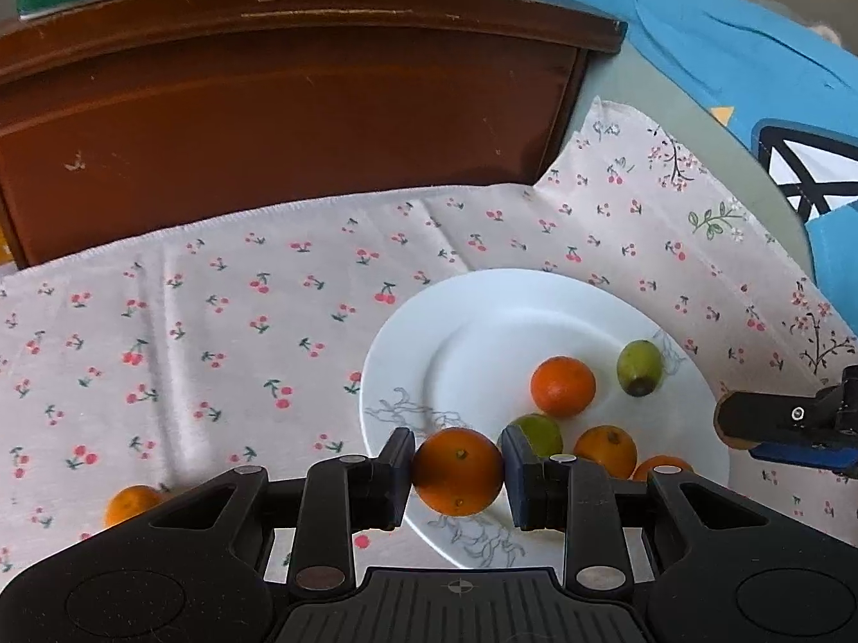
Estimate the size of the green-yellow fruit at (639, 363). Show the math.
Real size ≈ 3.2 cm
Opposite edges: (639, 340), (639, 396)
Size in the image = 396 - 340 = 56 px
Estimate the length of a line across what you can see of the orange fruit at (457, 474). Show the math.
Real size ≈ 2.7 cm
Opposite edges: (457, 427), (457, 516)
Size in the image = 516 - 427 = 89 px
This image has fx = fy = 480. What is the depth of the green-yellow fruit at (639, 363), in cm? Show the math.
Depth = focal length * real size / size in the image = 480 * 3.2 / 56 = 27.4 cm
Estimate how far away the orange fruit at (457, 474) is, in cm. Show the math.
Depth = focal length * real size / size in the image = 480 * 2.7 / 89 = 14.6 cm
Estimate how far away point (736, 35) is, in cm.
24.2
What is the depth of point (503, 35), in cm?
29.6
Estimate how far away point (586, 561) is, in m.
0.066
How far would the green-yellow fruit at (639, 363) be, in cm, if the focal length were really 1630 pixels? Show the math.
Depth = focal length * real size / size in the image = 1630 * 3.2 / 56 = 93.1 cm
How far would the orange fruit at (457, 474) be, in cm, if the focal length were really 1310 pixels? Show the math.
Depth = focal length * real size / size in the image = 1310 * 2.7 / 89 = 39.7 cm
